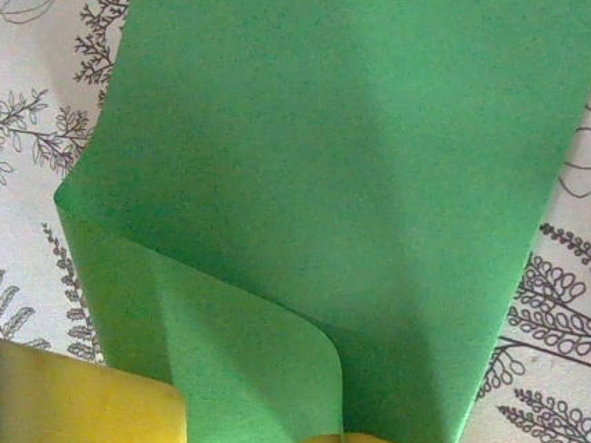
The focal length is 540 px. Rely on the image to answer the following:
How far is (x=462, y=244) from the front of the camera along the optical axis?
0.272 ft

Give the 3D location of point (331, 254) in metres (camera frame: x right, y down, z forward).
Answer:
(0.006, 0.006, 0.094)

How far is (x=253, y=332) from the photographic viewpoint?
0.10 metres

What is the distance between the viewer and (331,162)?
0.311 ft

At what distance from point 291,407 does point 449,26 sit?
69 millimetres

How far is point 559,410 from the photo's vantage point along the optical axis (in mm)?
76

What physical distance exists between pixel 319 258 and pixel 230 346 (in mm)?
25

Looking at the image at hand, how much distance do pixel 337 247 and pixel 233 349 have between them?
0.03 metres

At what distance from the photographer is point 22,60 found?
14.3 cm

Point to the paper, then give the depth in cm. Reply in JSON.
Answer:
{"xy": [359, 119], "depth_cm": 9.2}

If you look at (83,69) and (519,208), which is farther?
(83,69)

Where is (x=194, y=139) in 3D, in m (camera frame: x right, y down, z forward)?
(-0.020, -0.016, 0.111)

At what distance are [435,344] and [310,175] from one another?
36 millimetres

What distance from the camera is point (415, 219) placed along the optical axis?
8.6cm

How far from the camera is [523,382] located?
7.8cm

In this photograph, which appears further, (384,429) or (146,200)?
(146,200)

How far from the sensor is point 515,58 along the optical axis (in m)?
0.08
